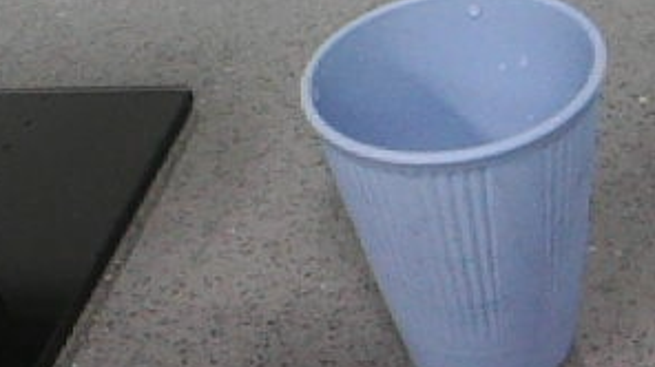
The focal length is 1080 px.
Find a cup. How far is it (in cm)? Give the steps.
Pixel: (450, 98)
Endpoints: (335, 176), (590, 202)
Size in the image = sqrt((590 - 335)^2 + (202 - 176)^2) = 256 px
Actual size ≈ 7.1 cm
Depth = focal length * actual size / size in the image = 1080 * 7.1 / 256 = 30.0 cm
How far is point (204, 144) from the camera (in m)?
0.467
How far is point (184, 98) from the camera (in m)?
0.479
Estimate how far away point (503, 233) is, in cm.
28.2
